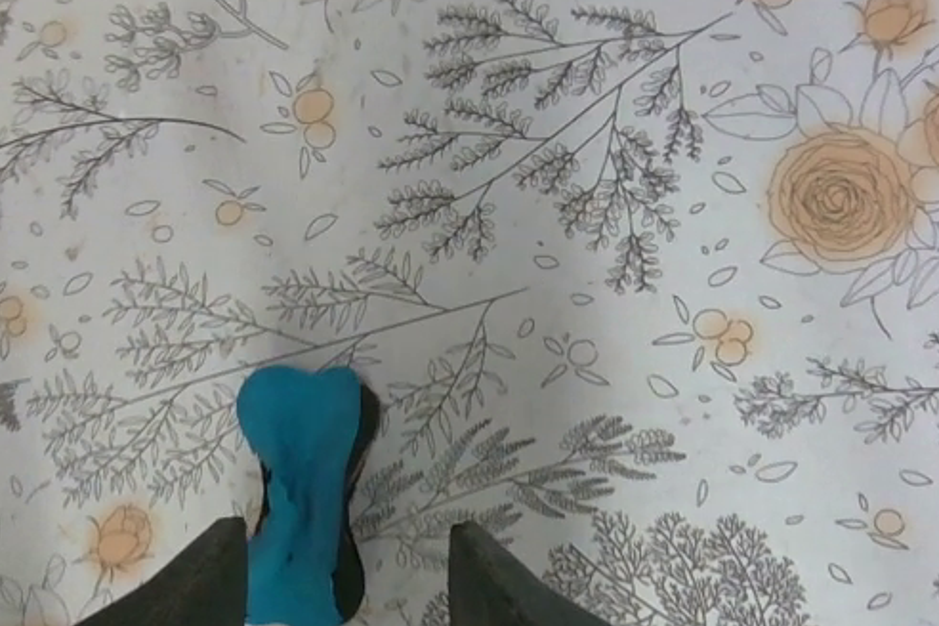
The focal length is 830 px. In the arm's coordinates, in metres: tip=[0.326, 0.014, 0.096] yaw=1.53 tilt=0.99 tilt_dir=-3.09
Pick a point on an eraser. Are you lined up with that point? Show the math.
Eraser: at (302, 495)
Going straight down, the gripper lands at: (395, 529)
Offset right in the image ≈ -0.023 m
Offset up in the image ≈ 0.010 m
Image right, in the arm's axes = (cos(yaw), sin(yaw)) = (cos(1.53), sin(1.53)) = (0.041, 0.999)
Image up, in the arm's axes = (-sin(yaw), cos(yaw)) = (-0.999, 0.041)
Move = offset right × image right + offset up × image up = -0.023 × (0.041, 0.999) + 0.010 × (-0.999, 0.041) = (-0.011, -0.023) m
Target = tip + move = (0.326, 0.014) + (-0.011, -0.023) = (0.315, -0.009) m
Length of the move = √((-0.011)² + (-0.023)²) = 0.025 m
Lined up (within 0.02 m)? 0.025 ≥ 0.02, so no
